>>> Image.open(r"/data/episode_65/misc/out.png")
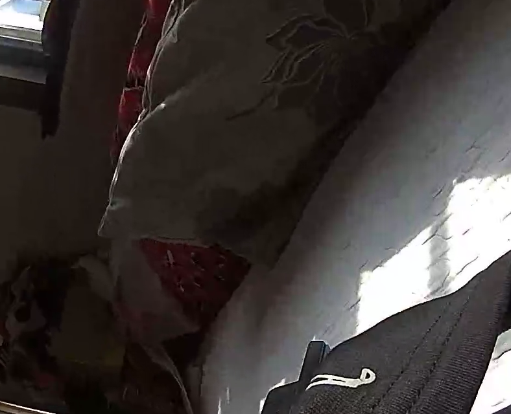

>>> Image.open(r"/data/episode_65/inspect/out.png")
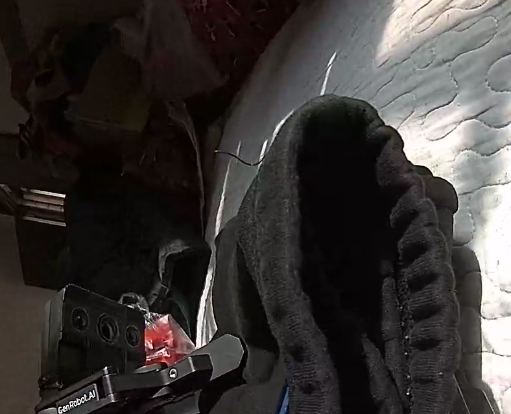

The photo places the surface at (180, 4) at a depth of 676 millimetres.
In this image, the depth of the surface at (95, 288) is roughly 812 millimetres.
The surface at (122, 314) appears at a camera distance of 302 millimetres.
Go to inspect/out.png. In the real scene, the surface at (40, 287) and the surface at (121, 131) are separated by 3404 millimetres, point to point.
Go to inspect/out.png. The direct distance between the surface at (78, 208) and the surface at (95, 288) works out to 234 millimetres.
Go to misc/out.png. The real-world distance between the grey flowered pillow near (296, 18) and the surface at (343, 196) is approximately 192 millimetres.
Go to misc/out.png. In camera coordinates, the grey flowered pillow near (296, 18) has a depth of 345 millimetres.
